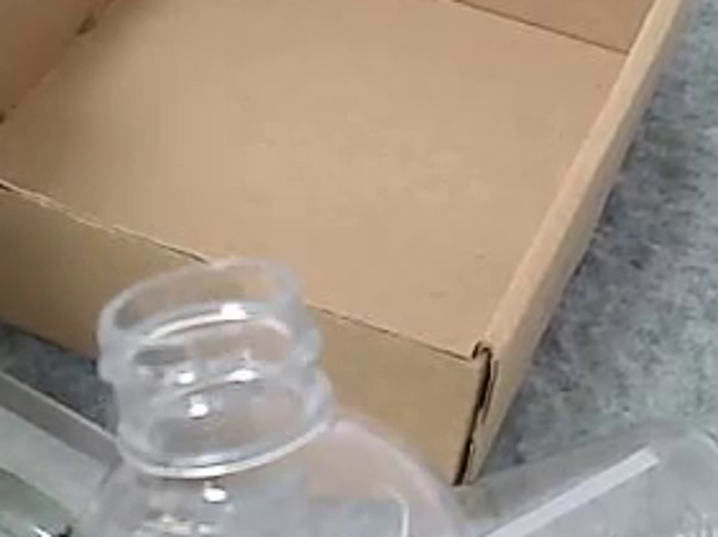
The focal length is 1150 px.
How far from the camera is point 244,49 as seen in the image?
0.327 meters

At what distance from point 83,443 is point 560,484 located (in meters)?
0.102

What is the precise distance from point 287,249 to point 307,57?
71 mm

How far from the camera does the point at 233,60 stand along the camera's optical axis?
323mm

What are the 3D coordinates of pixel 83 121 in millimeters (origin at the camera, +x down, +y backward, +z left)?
(-39, -309, 73)

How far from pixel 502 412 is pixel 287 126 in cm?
10.6

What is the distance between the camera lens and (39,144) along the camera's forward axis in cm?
30.3

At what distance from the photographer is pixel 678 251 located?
0.910 ft

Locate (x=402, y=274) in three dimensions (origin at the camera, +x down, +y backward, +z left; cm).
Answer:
(0.2, -27.1, -1.0)

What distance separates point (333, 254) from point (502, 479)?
0.229ft

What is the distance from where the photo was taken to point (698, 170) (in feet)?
0.965

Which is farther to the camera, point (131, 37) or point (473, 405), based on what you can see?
point (131, 37)

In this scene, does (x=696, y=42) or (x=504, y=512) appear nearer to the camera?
(x=504, y=512)

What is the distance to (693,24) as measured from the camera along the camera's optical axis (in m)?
0.331

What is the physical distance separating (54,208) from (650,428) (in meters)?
0.131

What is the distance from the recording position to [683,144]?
299mm

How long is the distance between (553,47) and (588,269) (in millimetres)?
87

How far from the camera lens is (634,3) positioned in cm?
32.6

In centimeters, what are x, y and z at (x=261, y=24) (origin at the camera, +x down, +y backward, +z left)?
(-6.9, -33.5, 2.8)

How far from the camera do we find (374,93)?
314 millimetres

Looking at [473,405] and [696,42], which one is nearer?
[473,405]
